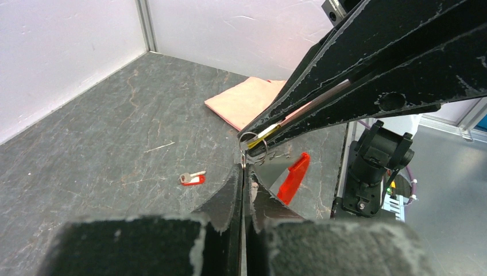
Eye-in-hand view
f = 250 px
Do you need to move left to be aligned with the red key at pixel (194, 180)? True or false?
True.

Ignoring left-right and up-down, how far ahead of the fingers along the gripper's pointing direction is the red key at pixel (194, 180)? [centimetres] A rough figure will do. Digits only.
17

